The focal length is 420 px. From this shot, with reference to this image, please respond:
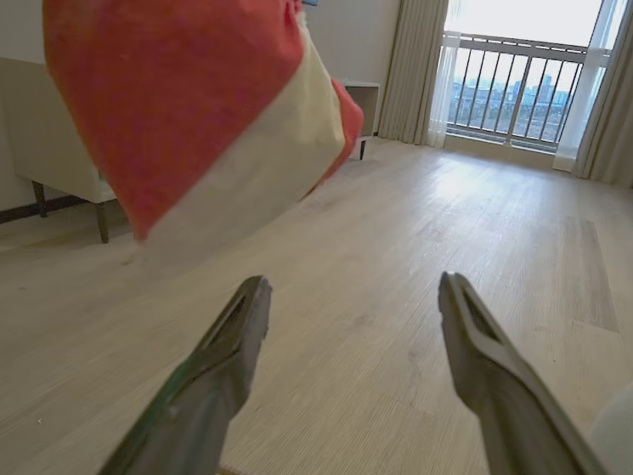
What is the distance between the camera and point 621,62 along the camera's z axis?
2.75 m

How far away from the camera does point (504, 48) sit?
3232mm

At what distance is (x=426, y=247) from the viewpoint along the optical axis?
156.3 cm

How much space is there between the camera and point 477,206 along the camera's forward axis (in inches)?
82.52

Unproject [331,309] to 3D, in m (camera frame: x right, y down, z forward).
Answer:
(0.042, 0.192, 1.134)

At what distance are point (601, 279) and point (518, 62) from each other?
8.009ft

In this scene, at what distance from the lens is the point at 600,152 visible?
9.779 feet

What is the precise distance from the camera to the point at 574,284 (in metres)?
1.39

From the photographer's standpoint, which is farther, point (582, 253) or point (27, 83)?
point (582, 253)

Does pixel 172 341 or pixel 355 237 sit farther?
pixel 355 237

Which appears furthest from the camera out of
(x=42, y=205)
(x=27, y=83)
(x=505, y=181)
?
(x=505, y=181)

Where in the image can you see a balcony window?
[529,25]

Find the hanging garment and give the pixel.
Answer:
[180,58]

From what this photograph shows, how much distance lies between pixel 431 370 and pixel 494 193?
169.7 cm

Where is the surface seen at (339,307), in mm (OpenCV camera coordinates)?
(63, 187, 1145)

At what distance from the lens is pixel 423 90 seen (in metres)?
3.41

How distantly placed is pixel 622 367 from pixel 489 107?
2901 millimetres

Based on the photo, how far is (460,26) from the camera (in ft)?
10.81

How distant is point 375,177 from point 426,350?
1.56 m
